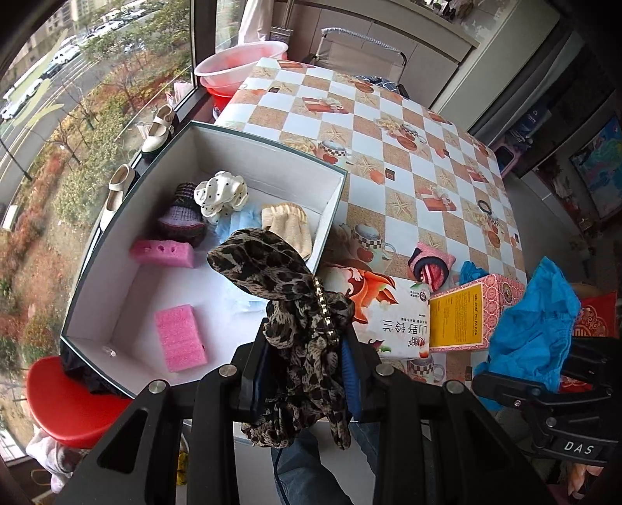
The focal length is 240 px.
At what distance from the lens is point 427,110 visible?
0.513 m

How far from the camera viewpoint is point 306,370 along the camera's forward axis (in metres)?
0.096

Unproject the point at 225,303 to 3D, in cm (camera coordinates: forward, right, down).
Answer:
(26.8, -9.3, 4.5)

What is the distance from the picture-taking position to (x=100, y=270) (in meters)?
0.175

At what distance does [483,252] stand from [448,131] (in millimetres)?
376

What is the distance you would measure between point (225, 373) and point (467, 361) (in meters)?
0.404

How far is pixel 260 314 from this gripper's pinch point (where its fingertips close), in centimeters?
15.3

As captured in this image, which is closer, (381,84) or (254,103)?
(254,103)

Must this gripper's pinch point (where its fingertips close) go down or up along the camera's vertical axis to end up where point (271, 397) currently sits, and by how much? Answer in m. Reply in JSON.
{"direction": "down", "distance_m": 0.024}

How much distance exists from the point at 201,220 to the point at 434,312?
1.041 feet

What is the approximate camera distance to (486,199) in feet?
1.520

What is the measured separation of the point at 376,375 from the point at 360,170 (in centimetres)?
37.5

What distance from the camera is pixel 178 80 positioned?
1.883 metres

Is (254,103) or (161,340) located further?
(254,103)

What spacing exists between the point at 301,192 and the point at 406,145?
0.316 meters

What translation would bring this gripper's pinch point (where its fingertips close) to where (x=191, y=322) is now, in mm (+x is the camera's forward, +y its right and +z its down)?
(105, -123, 28)

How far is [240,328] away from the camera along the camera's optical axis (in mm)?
262

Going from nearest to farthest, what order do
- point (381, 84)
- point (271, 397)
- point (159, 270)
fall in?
point (271, 397) < point (159, 270) < point (381, 84)

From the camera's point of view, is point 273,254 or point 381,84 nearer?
point 273,254

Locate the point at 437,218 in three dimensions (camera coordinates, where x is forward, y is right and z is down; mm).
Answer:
(393, 248, -88)

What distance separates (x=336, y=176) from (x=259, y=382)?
0.786 feet

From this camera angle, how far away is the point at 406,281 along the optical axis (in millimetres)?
262

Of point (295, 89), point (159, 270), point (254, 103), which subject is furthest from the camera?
point (295, 89)

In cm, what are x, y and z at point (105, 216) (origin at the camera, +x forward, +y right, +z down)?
(55.4, -63.9, -15.7)

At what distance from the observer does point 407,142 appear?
1.479 feet

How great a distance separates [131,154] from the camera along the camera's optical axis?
1.562 metres

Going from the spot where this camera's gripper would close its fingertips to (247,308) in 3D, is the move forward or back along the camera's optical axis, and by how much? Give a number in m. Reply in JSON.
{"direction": "forward", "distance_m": 0.140}
